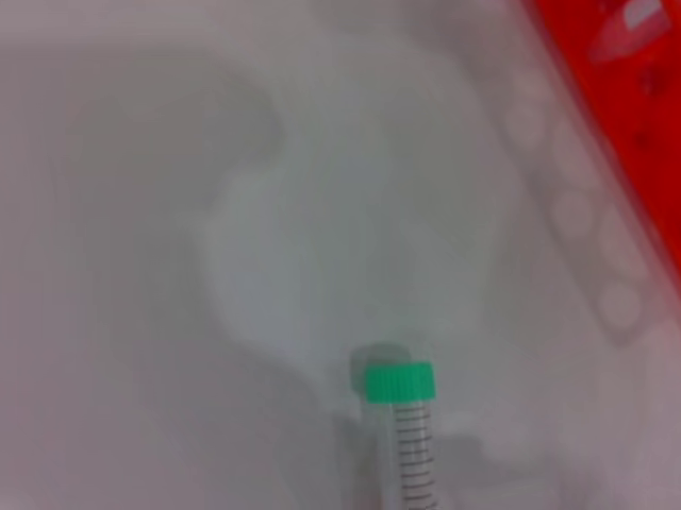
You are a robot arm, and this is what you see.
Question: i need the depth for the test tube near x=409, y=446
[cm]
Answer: Somewhere near 17.9 cm.

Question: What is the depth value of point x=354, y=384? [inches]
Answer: Point x=354, y=384 sits about 7.4 in away.

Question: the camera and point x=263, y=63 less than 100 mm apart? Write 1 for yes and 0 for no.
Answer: 0

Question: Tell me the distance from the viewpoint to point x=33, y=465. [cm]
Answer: I'd say 16.2 cm.

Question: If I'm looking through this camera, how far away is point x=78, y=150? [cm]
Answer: That's 18.3 cm.

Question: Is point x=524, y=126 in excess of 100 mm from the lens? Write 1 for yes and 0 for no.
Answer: 1

